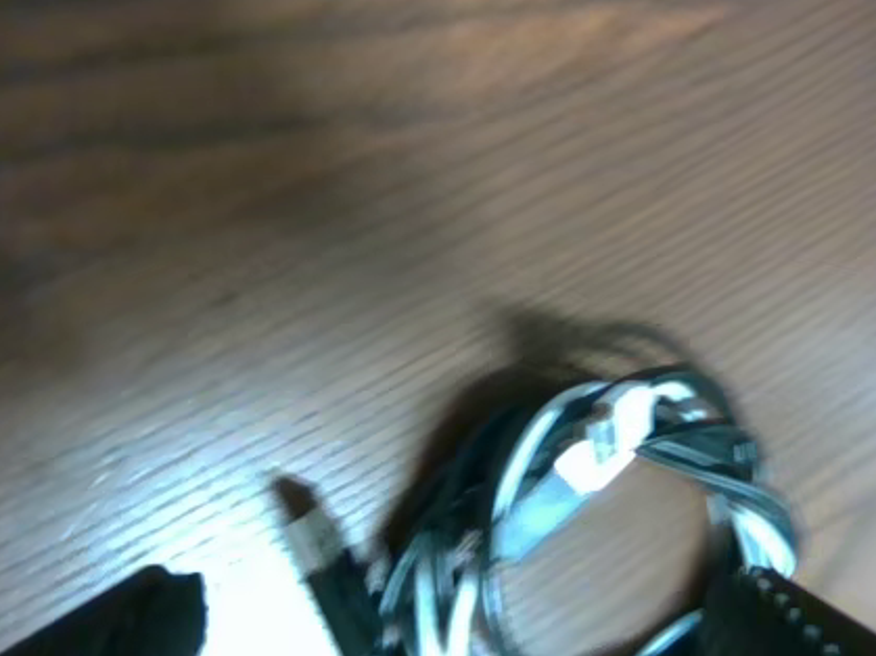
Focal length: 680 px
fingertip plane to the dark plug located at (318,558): 52 millimetres.
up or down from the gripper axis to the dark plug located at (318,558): Down.
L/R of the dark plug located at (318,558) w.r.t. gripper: Left.
